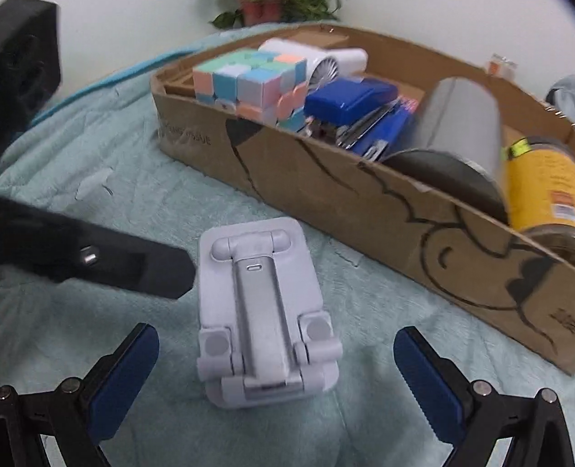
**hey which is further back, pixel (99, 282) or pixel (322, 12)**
pixel (322, 12)

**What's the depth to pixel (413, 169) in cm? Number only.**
11.7

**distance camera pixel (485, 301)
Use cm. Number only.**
12.6

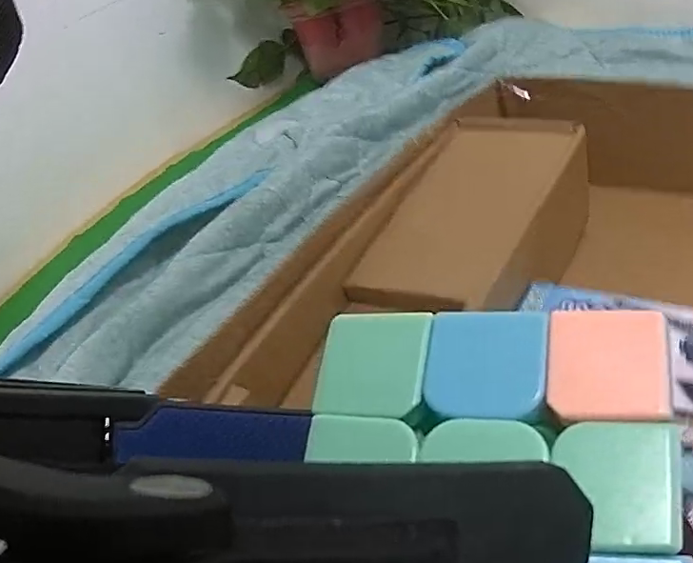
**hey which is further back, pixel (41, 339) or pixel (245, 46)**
pixel (245, 46)

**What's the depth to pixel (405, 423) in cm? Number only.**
9.1

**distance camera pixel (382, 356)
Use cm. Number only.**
9.9

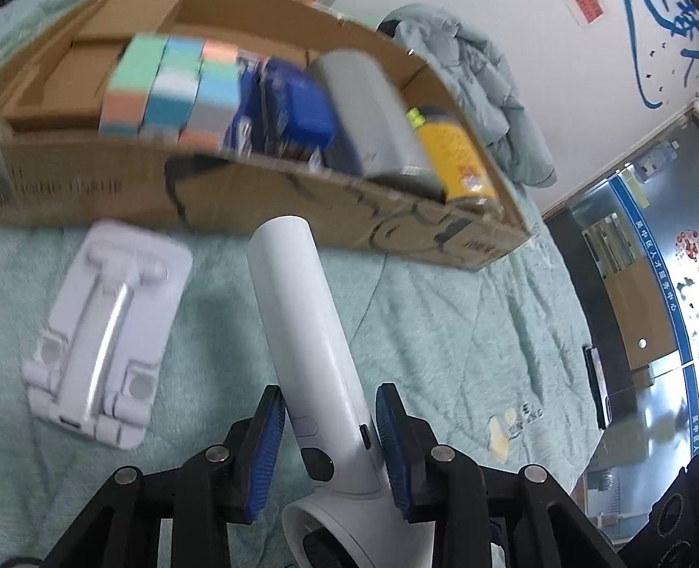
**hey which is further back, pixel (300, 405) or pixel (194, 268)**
pixel (194, 268)

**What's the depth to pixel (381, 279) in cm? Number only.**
25.4

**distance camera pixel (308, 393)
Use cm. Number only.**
10.6

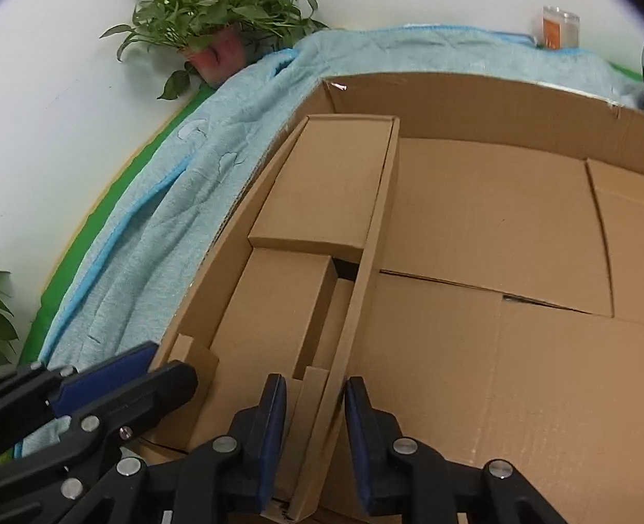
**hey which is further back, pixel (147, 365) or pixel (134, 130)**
pixel (134, 130)

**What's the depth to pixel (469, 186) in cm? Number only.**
25.6

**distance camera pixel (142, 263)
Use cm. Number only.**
33.4

